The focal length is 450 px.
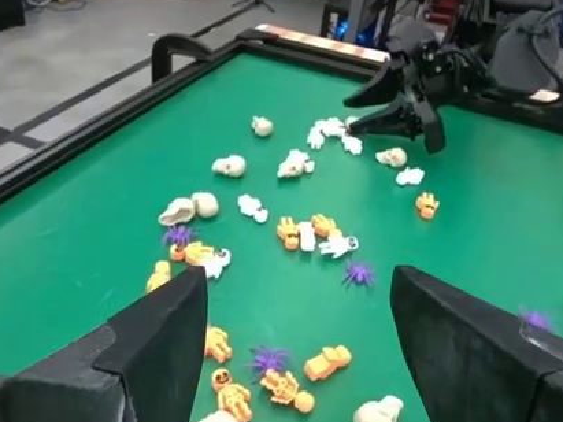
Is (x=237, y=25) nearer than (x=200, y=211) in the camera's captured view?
No

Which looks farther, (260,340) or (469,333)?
(260,340)

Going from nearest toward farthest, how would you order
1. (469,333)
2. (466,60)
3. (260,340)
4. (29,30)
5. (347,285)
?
(469,333), (260,340), (347,285), (466,60), (29,30)

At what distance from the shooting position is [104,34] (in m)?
2.80

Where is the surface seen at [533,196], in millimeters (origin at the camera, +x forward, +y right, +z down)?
(520, 288, -16)

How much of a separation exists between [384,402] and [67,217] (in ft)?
1.04

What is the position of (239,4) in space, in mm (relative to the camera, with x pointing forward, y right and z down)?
(3552, -349, -1665)

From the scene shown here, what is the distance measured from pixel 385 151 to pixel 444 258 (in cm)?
17.0

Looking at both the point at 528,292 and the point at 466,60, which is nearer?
the point at 528,292

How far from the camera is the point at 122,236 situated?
0.40 metres

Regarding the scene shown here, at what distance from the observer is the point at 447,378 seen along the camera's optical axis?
0.270 feet

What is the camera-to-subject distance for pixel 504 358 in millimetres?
66

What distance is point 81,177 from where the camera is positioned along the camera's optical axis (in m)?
0.46

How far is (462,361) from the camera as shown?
0.254 feet

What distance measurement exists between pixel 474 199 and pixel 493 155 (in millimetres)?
115

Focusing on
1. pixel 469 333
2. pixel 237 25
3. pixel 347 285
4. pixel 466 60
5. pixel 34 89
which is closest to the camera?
pixel 469 333

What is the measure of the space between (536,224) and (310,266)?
10.25 inches

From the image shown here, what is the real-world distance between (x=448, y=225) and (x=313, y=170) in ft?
0.51

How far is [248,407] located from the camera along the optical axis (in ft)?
0.95

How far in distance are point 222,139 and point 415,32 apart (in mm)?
254

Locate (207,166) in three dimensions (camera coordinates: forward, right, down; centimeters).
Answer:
(49.4, -8.4, -5.0)

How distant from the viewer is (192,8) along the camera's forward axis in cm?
336.3

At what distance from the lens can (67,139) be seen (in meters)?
0.48
